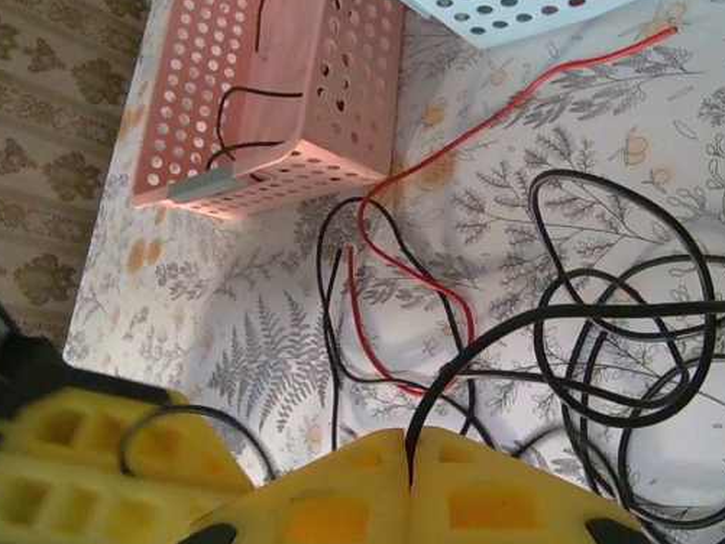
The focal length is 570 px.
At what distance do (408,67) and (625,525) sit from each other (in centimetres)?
35.6

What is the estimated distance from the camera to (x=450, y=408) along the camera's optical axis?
0.978 ft

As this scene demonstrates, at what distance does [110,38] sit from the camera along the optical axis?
811 mm

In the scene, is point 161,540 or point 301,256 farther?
point 301,256

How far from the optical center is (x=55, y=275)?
0.765 metres

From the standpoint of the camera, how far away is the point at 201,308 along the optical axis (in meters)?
0.497

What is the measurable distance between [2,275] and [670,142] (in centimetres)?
76.0

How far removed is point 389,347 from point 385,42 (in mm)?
199

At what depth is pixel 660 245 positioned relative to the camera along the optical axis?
237mm

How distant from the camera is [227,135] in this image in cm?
50.3

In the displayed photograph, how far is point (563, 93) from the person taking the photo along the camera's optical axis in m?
0.286

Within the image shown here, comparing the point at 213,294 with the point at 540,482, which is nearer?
the point at 540,482

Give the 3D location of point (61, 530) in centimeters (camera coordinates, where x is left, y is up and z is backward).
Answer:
(6.7, -5.7, -13.3)

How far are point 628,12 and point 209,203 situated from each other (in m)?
0.316

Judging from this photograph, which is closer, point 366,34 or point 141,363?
point 366,34

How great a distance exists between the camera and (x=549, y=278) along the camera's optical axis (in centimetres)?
27.1

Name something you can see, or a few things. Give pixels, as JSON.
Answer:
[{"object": "red cable", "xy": [556, 70]}]

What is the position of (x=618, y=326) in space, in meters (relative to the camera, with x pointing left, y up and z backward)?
(-0.113, -0.024, -0.243)
